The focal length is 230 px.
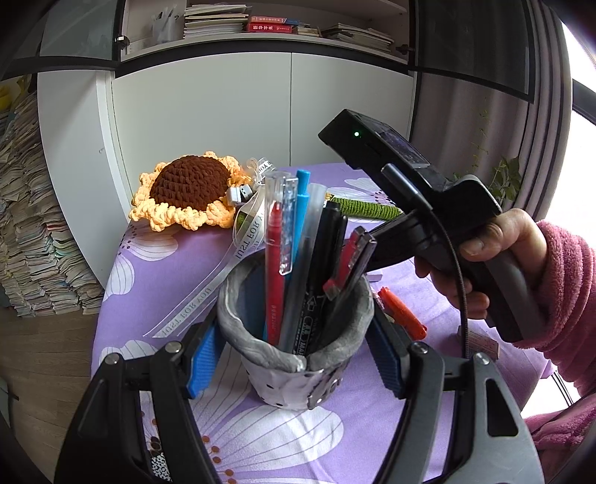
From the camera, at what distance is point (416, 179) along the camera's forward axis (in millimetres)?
111

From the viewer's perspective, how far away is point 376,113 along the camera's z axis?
2.356 feet

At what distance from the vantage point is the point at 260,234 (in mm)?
263

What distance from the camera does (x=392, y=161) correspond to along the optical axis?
0.12 m

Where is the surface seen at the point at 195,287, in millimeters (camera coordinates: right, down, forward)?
(-112, 48, 225)

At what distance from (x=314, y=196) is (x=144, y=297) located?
222mm

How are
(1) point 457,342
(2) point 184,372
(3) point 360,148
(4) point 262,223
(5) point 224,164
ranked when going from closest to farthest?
(2) point 184,372 < (3) point 360,148 < (1) point 457,342 < (4) point 262,223 < (5) point 224,164

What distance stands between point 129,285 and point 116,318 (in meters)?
0.05

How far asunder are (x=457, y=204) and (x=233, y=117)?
2.097 ft

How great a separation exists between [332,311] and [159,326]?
0.574 ft

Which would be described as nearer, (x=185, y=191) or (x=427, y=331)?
(x=427, y=331)

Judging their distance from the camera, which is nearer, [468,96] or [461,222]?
[461,222]

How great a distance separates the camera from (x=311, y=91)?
59.7 centimetres

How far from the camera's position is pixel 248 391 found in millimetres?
144

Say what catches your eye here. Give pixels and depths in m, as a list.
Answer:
- grey fabric pen holder (298, 335): 0.113 m
- purple flowered tablecloth (157, 283): 0.226 m

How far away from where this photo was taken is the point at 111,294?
0.20 metres

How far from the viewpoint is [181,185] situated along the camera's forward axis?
0.28m

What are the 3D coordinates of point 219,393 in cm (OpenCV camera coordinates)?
(-6.1, 11.5, 13.9)
